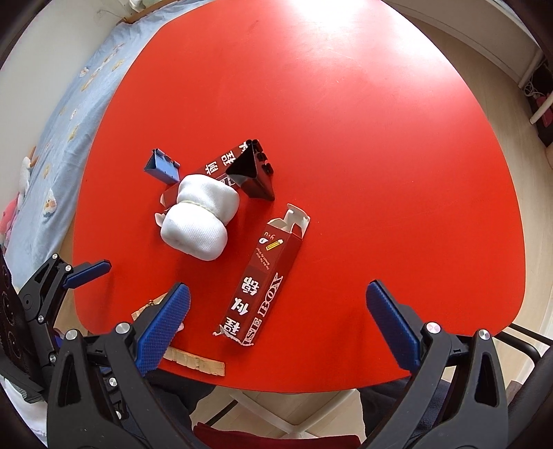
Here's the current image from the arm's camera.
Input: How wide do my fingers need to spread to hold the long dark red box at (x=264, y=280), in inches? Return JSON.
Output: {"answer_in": 0.9}
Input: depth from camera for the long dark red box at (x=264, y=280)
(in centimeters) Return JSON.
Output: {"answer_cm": 11.9}
